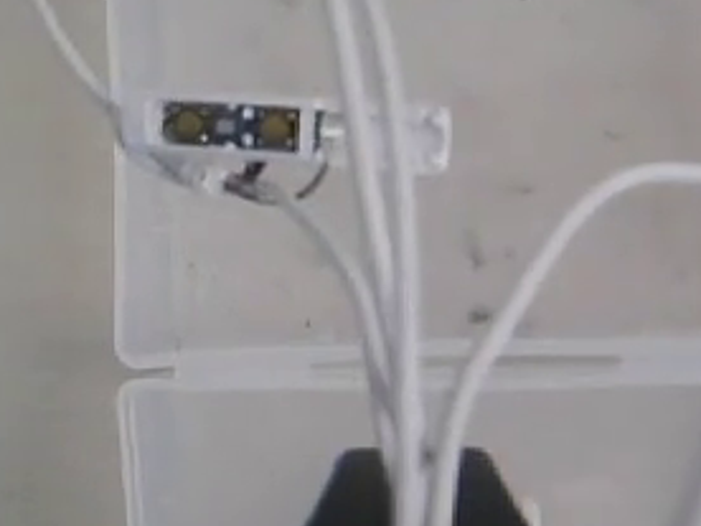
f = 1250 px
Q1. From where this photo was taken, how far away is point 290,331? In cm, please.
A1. 20.3 centimeters

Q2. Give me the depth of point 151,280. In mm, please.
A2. 212 millimeters

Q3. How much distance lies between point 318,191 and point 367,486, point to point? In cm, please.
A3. 9.8 centimeters

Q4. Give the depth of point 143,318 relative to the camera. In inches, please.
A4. 8.4 inches

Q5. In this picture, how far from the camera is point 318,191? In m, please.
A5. 0.201 meters

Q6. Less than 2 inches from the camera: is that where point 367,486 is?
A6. No

